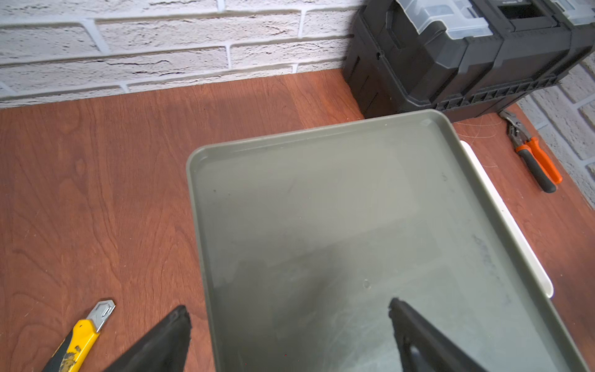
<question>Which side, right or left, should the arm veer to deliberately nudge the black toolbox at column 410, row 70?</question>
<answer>Right.</answer>
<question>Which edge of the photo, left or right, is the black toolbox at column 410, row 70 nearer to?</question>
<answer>Right.</answer>
